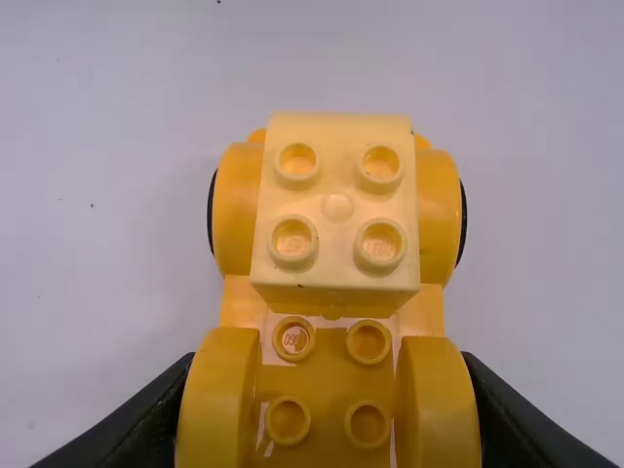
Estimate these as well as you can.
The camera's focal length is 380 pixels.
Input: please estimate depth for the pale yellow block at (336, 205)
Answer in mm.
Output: ~74 mm.
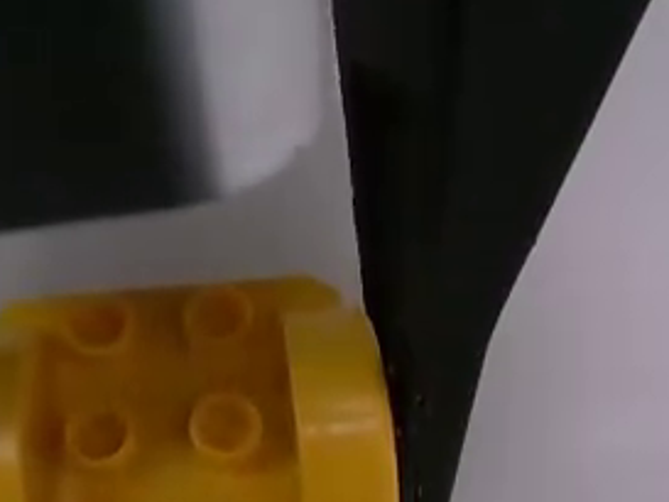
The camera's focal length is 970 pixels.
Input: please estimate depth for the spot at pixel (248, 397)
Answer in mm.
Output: ~119 mm.
